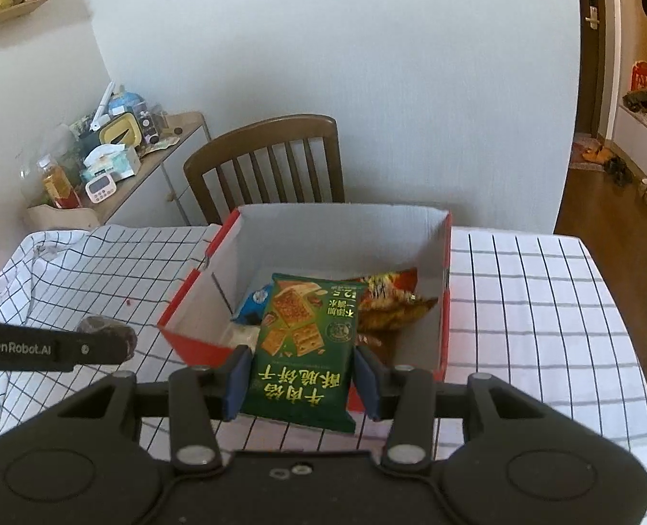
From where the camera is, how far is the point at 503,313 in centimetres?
40.3

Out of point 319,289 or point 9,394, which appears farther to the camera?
point 9,394

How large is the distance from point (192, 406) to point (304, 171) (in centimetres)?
107.5

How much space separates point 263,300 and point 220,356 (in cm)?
11.2

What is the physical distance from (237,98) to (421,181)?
0.695 m

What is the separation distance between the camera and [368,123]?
1.094 meters

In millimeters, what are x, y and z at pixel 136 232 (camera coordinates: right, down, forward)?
(-400, -66, 691)

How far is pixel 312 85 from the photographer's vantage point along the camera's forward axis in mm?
1030

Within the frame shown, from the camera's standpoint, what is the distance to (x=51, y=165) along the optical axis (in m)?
0.682

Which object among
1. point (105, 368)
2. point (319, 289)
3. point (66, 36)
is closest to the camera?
point (319, 289)

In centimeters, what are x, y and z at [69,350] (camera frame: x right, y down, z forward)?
(-11.3, 3.9, 12.7)

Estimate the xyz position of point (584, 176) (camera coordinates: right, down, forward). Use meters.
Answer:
(1.808, -0.599, 1.930)

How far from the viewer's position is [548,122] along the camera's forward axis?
940 millimetres

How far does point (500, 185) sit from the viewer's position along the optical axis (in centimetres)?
114.3

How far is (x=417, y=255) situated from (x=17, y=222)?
1.034 metres

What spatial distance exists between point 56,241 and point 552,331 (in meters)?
0.994

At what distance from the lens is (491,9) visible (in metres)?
0.748

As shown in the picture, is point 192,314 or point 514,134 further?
point 514,134

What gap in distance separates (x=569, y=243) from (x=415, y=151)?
74.8 centimetres

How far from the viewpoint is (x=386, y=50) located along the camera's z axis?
914mm

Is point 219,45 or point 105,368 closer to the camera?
point 105,368

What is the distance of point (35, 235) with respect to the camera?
2.211 feet

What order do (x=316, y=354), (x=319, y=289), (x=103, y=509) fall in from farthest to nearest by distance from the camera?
(x=319, y=289)
(x=316, y=354)
(x=103, y=509)
